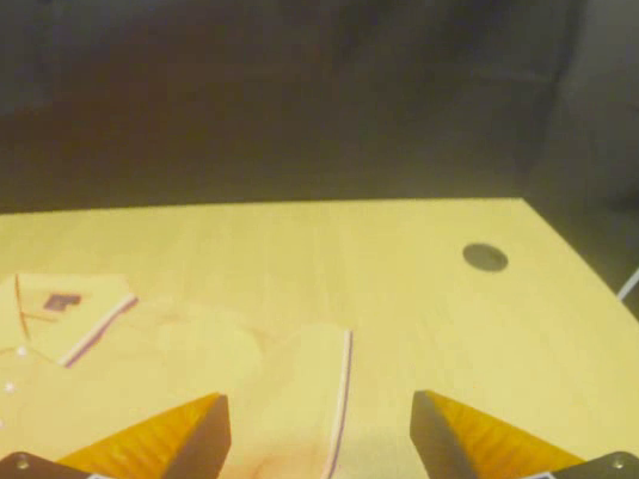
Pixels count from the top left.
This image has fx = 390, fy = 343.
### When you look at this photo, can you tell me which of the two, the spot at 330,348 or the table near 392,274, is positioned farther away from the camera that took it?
the table near 392,274

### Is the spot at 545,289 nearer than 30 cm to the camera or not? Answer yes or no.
no

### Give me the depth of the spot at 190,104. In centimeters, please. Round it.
about 43 cm

